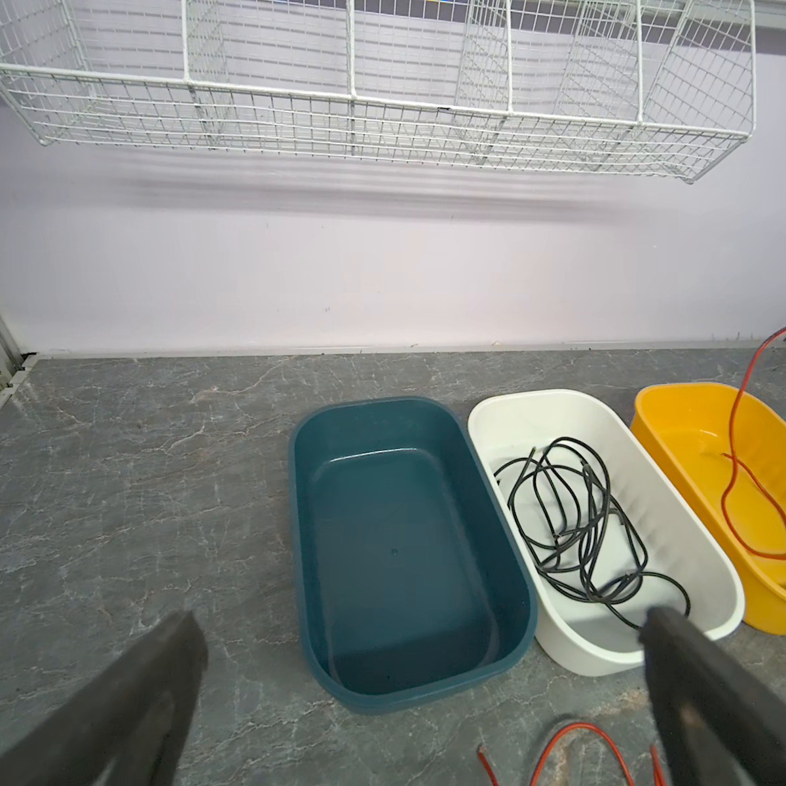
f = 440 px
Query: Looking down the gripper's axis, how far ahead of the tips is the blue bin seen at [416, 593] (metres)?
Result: 0.197 metres.
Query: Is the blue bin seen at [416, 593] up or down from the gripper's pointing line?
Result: Down.
